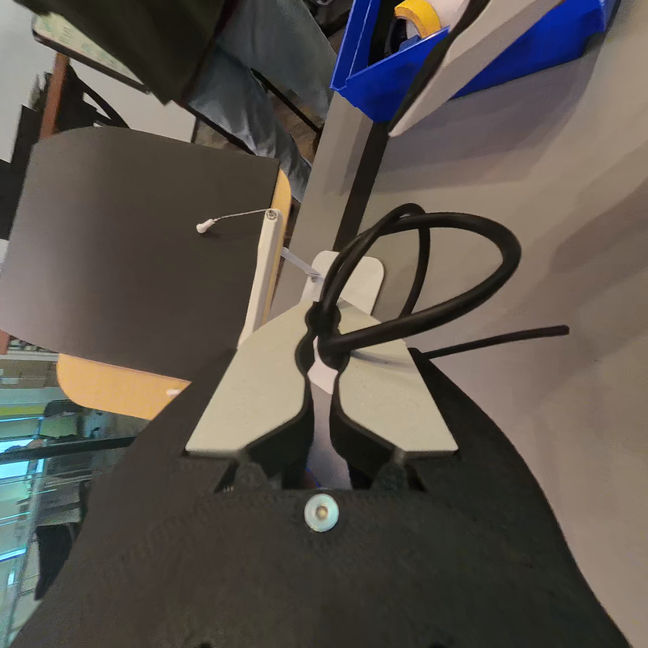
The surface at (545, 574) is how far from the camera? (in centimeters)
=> 4.5cm.
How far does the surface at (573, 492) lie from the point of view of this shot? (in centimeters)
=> 23.6cm.
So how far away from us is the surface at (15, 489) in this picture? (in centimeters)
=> 423.9cm.
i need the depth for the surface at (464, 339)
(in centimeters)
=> 31.5cm.
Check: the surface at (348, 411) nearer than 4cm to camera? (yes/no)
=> No.
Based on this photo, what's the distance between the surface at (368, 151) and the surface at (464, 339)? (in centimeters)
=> 35.9cm.
